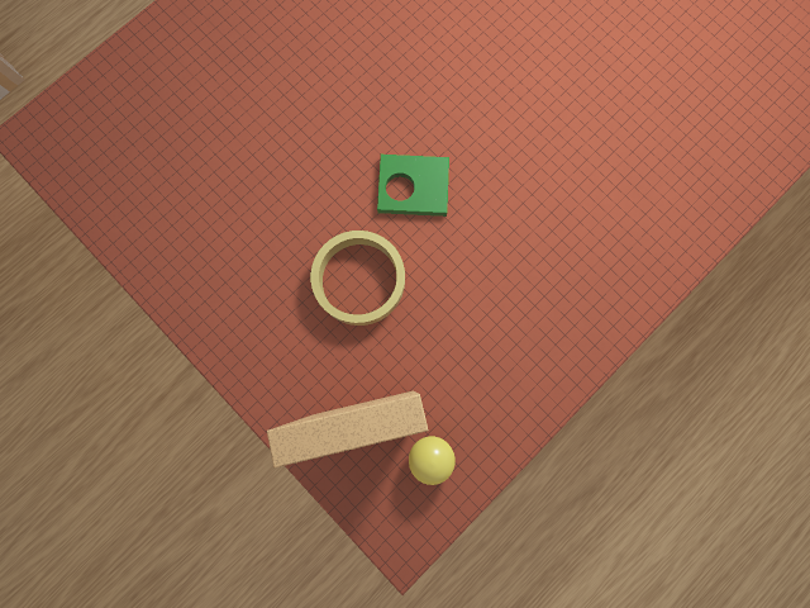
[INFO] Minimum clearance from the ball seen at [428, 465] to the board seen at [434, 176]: 22.1 cm
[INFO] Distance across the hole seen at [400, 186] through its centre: 3.0 cm
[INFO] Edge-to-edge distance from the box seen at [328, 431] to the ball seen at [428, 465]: 2.0 cm
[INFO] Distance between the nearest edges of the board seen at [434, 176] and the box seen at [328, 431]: 18.0 cm
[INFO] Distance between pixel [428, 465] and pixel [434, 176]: 28.3 cm
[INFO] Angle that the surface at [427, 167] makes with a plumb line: 90 degrees
